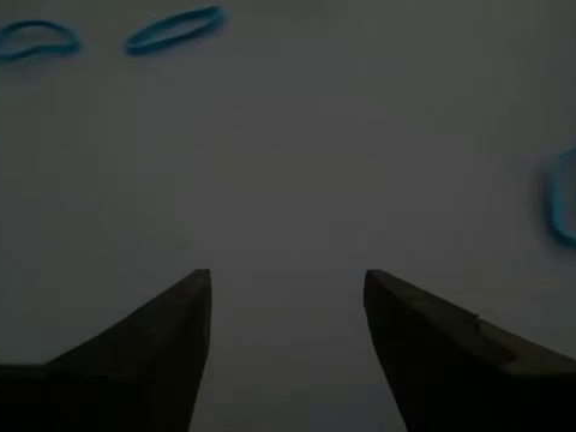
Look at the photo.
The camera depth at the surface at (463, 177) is 7.8 inches.
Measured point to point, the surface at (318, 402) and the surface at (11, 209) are 7.0 inches apart.
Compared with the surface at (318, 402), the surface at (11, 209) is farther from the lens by 2.0 inches.
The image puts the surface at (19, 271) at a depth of 6.7 inches.
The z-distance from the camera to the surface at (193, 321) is 3.2 inches.
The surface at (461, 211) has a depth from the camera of 7.3 inches.
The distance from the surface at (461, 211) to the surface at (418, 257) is 1.3 inches.
